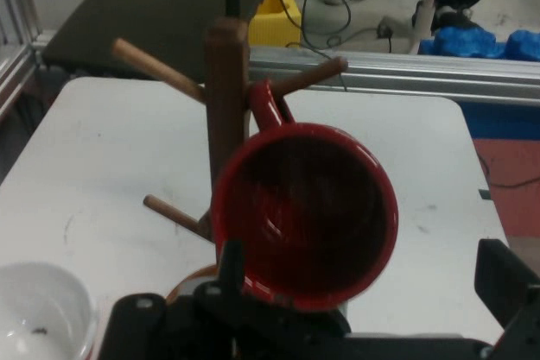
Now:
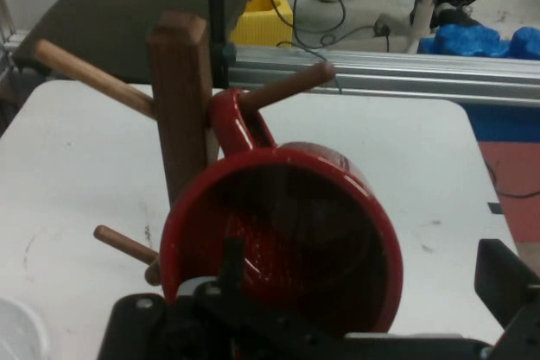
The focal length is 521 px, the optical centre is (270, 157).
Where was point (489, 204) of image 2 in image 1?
[480, 190]
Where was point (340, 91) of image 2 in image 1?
[346, 89]
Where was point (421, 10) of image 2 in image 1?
[422, 13]
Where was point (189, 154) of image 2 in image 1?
[230, 132]
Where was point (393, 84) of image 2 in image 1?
[395, 83]
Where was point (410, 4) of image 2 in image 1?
[412, 7]
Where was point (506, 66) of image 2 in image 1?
[501, 67]
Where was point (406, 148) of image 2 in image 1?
[406, 141]
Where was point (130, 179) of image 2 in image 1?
[155, 166]
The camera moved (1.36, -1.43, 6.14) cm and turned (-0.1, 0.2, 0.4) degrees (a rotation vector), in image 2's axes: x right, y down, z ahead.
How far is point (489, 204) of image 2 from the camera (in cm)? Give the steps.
In image 1: (480, 190)
Lens distortion: small
With the camera's turn undone = (480, 190) rotated by (0.1, -0.2, -0.4) degrees = (478, 188)
Disparity in y = 188 - 204 = -16 px
Pixels from centre = 188 - 157 = 31 px
Depth = (focal length * move down - pixels from centre * move ahead) / disparity = (521 * (-1.43) - 31 * 6.14) / (-16) = (-745.03 - 190.34) / (-16) = -935.37 / (-16) = 58.5 cm
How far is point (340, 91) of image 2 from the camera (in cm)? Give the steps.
In image 1: (346, 89)
Lens distortion: small
With the camera's turn undone = (346, 89) rotated by (0.1, -0.2, -0.4) degrees = (344, 88)
Disparity in x = 344 - 340 = 4 px, too small to triangulate
Depth by eye: about 89.9 cm
